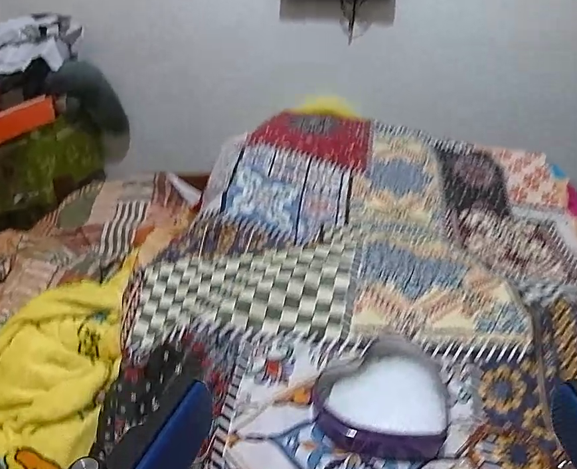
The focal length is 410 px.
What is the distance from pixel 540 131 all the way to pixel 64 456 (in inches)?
69.45

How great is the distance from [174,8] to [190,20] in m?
0.09

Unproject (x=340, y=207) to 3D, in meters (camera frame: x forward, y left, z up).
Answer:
(0.714, -0.091, 0.048)

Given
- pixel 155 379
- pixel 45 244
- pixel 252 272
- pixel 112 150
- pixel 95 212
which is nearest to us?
pixel 155 379

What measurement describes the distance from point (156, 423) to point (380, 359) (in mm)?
249

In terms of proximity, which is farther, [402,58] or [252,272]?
[402,58]

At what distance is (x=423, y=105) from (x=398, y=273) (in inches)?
49.22

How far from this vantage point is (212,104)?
63.08 inches

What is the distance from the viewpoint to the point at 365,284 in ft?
1.30

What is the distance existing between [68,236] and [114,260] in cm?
20.8

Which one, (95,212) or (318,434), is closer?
(318,434)

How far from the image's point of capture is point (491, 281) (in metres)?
0.40

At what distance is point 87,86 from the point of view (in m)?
1.43

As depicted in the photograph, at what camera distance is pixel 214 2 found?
1.40m

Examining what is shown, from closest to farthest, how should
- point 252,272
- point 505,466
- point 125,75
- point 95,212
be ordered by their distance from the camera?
point 505,466
point 252,272
point 95,212
point 125,75

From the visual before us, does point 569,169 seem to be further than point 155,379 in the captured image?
Yes

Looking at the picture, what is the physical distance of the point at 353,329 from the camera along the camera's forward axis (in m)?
0.36

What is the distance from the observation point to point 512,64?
1294 mm

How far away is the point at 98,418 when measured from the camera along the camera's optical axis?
1.206 ft

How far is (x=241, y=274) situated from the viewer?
449mm

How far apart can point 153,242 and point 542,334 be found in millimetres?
594

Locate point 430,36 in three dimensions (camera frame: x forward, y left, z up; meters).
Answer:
(1.323, -0.486, 0.748)

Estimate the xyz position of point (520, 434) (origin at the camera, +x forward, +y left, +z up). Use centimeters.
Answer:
(25.2, -17.5, -15.8)
